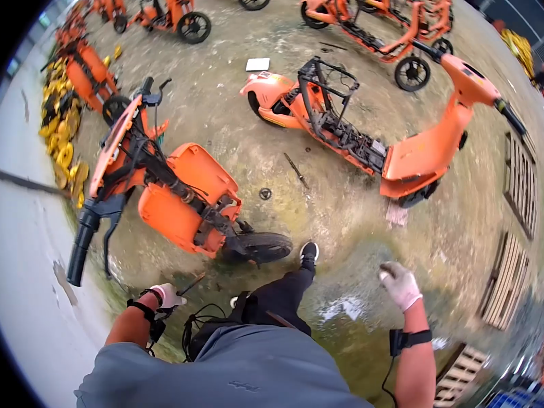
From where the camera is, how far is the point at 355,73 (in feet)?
4.725

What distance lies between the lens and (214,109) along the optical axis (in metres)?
1.429

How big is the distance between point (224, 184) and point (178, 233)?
0.773 ft

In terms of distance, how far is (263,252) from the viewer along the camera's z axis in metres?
1.130

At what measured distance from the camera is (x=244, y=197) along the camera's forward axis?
1.358 meters

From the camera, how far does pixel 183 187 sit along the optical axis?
22.12 inches

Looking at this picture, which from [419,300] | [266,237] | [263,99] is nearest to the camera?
[419,300]

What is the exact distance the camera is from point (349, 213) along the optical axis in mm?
1303

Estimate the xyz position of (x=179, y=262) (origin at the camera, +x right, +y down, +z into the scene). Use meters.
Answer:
(-0.649, 0.401, 1.312)

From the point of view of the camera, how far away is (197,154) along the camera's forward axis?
57.7 centimetres

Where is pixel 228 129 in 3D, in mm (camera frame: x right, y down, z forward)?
(-318, -528, 1408)

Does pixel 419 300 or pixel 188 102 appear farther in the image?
pixel 188 102

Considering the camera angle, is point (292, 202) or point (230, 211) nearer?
point (230, 211)

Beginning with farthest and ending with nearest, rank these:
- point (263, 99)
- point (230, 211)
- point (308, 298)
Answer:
point (308, 298), point (263, 99), point (230, 211)

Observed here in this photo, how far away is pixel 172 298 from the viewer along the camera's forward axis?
510 millimetres

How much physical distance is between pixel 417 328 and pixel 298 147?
1255mm

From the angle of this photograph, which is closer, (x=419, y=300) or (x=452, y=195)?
(x=419, y=300)

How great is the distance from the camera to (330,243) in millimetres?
1263

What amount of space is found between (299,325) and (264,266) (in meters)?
0.771

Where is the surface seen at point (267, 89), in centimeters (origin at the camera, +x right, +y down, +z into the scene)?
(-3.8, -61.5, 101.1)

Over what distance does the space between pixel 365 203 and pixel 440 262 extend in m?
0.825

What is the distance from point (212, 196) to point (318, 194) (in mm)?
785

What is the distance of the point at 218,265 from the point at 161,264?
0.453 metres
